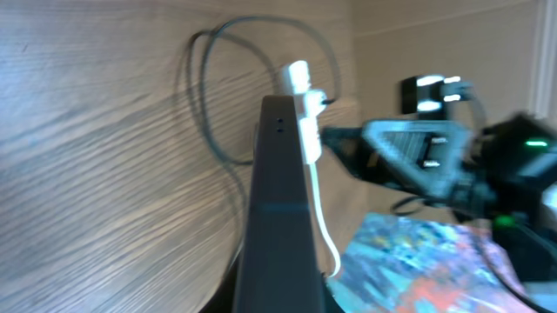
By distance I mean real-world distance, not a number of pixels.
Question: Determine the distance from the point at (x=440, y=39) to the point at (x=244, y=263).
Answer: About 83.8 centimetres

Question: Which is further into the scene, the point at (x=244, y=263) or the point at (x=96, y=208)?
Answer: The point at (x=96, y=208)

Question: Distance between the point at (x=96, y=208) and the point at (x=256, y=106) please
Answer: About 28.6 centimetres

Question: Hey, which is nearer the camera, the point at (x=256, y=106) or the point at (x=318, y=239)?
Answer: The point at (x=256, y=106)

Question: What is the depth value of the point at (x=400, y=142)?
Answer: About 24.1 centimetres

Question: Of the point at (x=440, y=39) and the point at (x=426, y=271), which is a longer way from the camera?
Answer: The point at (x=426, y=271)

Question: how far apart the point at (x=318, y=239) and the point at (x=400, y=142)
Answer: About 49.6 centimetres

